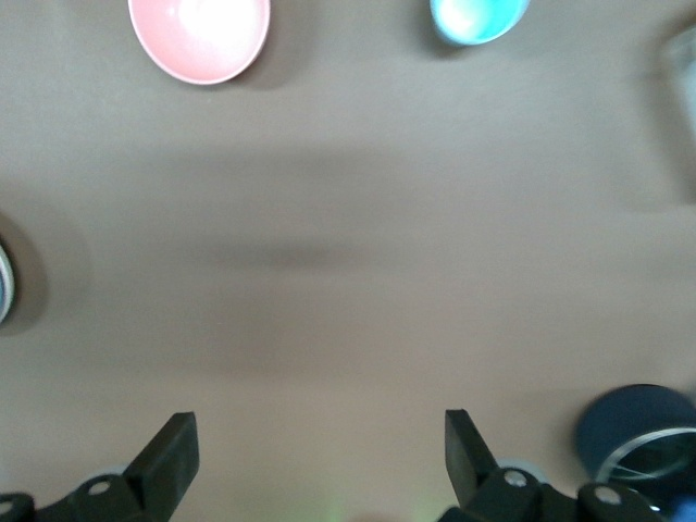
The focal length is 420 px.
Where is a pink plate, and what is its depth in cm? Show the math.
Position in the image: (203, 40)
Endpoints: (140, 42), (263, 42)
Apparent span = 263 - 140 = 123 px
True span: about 12.8 cm
Depth = focal length * true span / apparent span = 420 * 12.8 / 123 = 43.7 cm
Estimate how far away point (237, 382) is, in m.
0.588
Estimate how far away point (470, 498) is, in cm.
10.8
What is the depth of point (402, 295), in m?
0.521
